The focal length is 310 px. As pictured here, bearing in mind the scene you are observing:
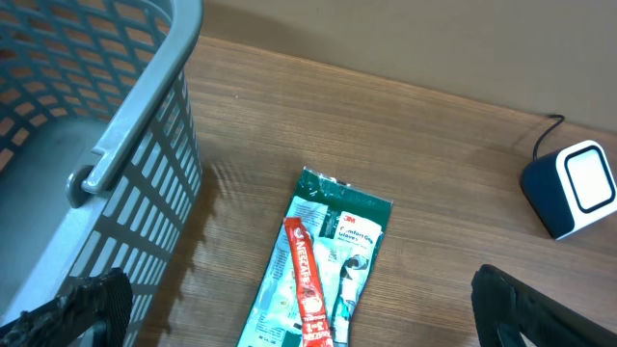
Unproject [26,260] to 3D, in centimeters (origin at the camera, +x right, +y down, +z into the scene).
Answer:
(-33.9, 10.3, 37.0)

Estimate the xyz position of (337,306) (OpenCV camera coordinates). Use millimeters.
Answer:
(33, 159, 377)

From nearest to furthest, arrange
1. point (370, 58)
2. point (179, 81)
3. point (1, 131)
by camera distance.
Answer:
point (179, 81) < point (1, 131) < point (370, 58)

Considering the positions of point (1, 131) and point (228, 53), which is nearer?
point (1, 131)

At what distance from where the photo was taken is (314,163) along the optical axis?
1.555 ft

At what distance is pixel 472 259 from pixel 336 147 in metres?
0.254

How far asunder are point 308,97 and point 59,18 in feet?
1.075

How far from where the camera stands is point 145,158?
217mm

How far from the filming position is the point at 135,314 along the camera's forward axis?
8.5 centimetres

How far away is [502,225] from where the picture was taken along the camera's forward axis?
0.469 m

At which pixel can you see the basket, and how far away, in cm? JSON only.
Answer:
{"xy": [87, 115], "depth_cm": 43.9}

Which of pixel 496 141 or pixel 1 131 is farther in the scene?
pixel 496 141

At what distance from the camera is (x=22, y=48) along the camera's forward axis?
1.051ft

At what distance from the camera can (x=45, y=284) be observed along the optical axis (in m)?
0.141

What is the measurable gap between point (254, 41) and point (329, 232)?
35.5 centimetres

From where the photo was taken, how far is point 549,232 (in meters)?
0.468

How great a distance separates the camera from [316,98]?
52.0 centimetres

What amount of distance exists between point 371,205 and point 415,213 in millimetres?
70
